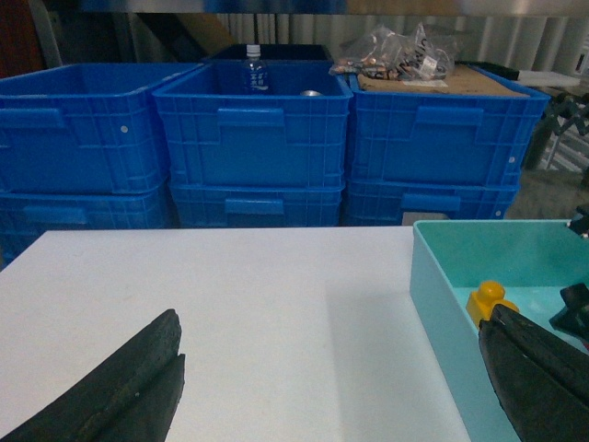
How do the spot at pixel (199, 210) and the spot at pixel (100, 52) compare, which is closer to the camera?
the spot at pixel (199, 210)
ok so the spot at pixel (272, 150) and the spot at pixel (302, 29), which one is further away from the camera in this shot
the spot at pixel (302, 29)
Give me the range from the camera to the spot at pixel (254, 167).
62.9 cm
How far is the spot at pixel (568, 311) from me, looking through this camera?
37.4 cm
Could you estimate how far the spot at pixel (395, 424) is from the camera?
33.0 cm
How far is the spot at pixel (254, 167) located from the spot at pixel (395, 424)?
44.0 cm
